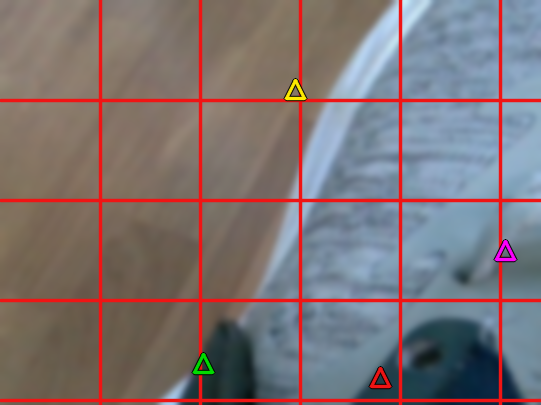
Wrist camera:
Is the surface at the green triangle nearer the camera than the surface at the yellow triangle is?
yes
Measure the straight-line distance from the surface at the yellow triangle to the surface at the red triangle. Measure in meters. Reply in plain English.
It's about 0.687 meters.
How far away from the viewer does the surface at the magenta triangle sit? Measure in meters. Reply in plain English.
About 0.081 meters.
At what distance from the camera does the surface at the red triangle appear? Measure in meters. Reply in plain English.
The depth is 0.072 meters.
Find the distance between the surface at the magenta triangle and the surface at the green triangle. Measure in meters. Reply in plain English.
Estimated: 0.042 meters.
